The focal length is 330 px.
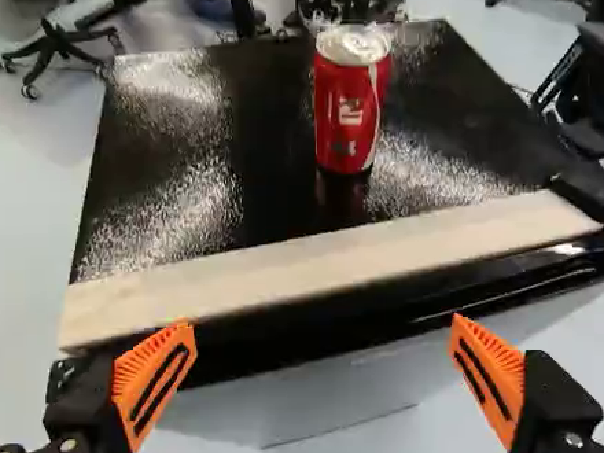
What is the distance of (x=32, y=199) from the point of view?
1.429m

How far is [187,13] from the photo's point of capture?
2.508m

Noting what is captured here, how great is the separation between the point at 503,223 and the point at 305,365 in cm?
20.1

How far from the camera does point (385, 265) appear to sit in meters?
0.247

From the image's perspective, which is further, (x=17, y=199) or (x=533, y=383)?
(x=17, y=199)

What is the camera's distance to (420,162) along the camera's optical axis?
0.317 metres

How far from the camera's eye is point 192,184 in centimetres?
31.0

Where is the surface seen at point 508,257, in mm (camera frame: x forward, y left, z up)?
(252, -166, -25)

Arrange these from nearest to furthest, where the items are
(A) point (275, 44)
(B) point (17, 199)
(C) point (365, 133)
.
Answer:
(C) point (365, 133)
(A) point (275, 44)
(B) point (17, 199)

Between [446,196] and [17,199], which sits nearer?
[446,196]

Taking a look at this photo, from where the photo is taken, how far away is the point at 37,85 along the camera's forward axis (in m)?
1.969

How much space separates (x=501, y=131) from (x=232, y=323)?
0.329m

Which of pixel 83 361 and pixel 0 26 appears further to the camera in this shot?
pixel 0 26

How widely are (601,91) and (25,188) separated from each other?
2183 mm

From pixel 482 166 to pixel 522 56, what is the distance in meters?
2.304

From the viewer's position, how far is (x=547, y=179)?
298 mm

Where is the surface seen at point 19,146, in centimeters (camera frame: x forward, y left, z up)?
(165.2, 134.0, 37.7)

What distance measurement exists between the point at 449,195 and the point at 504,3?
3.126 metres

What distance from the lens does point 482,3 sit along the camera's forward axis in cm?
251.5

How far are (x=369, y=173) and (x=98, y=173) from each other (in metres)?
0.256

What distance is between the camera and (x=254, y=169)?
0.319 m

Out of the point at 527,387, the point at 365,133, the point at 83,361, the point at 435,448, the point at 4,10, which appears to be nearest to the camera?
the point at 527,387

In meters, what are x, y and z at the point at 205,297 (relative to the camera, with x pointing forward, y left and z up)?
(0.238, 0.070, -0.052)
